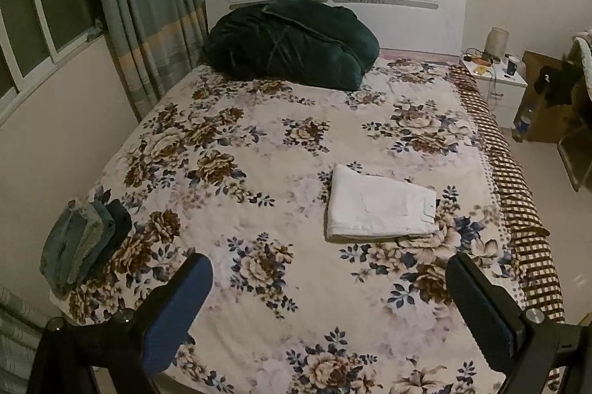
1. please estimate depth for the floral bed at pixel x=278, y=320
The floral bed at pixel x=278, y=320 sits 23.6 inches from the camera.
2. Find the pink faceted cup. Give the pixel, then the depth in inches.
I don't see a pink faceted cup.
